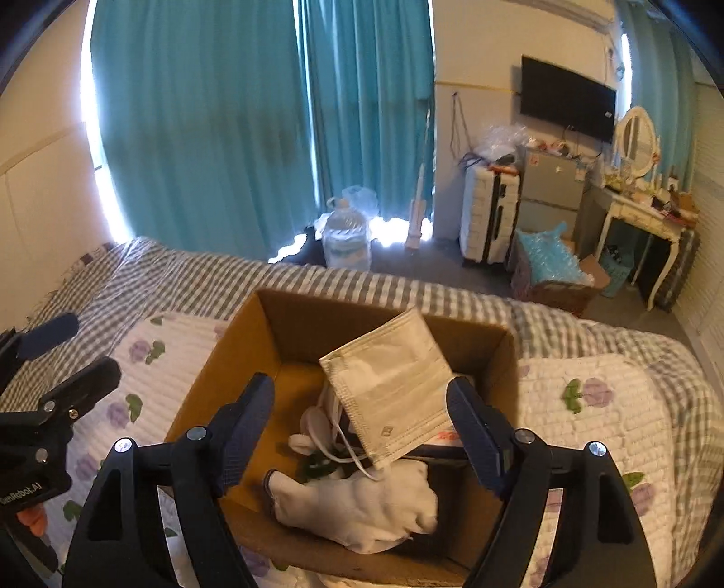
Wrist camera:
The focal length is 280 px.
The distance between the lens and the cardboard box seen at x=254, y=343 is 24 cm.
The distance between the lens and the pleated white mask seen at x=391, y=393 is 18 cm.
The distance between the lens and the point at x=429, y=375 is 19 cm.
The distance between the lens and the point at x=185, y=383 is 29 cm.
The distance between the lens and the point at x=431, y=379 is 19 cm.
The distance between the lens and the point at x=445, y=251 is 185 cm.
